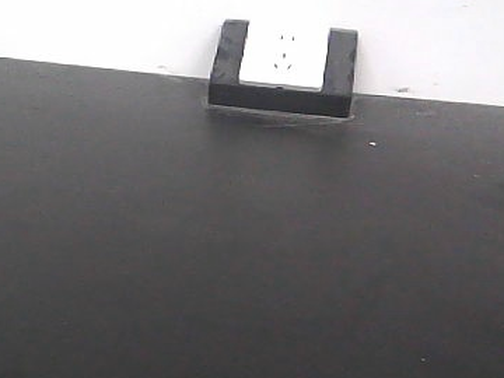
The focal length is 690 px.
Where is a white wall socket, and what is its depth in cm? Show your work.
Pixel: (284, 55)
Endpoints: (244, 50), (324, 59)
Size in pixels = sqrt((324 - 244)^2 + (59 - 50)^2) = 81 px
Physical size ≈ 8.4 cm
Distance from the camera = focal length * physical size / size in pixels = 690 * 8.4 / 81 = 71.6 cm
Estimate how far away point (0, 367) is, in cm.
34.8
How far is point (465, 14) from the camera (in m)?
0.719
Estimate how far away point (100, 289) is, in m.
0.417
